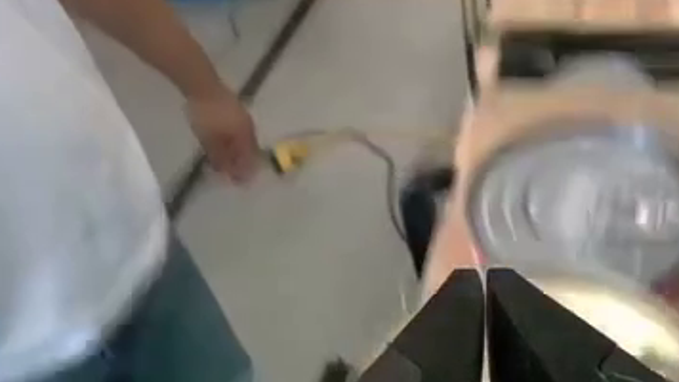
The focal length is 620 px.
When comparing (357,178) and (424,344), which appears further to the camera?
(357,178)

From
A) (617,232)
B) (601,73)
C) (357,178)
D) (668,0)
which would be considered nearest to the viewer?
(617,232)

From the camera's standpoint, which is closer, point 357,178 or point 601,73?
point 601,73

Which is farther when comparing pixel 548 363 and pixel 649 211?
pixel 649 211

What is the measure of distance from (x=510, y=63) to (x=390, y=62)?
161.6cm

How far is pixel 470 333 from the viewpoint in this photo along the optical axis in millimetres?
78

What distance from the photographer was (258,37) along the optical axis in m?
2.463

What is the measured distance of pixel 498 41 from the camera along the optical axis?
0.579 m

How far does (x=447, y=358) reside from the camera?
2.77 inches

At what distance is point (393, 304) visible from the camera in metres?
1.427

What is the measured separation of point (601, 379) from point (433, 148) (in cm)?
173.3

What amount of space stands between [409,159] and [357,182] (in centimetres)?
16.2

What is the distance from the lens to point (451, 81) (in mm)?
1968

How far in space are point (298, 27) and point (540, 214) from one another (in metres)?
2.325

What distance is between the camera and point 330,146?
74.56 inches

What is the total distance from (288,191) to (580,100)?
4.506 feet

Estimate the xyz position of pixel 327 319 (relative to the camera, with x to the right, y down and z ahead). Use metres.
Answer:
(-0.022, 0.297, 1.450)

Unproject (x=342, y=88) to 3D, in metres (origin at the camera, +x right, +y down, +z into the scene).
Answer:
(0.018, -0.342, 2.092)

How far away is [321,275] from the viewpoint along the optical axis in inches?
60.77

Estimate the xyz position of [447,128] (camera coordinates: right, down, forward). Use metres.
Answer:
(0.326, -0.185, 1.818)

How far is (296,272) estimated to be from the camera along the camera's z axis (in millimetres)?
1575

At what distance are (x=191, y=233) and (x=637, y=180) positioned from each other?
5.410 ft

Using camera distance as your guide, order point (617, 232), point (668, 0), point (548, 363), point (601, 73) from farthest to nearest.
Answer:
point (668, 0), point (601, 73), point (617, 232), point (548, 363)
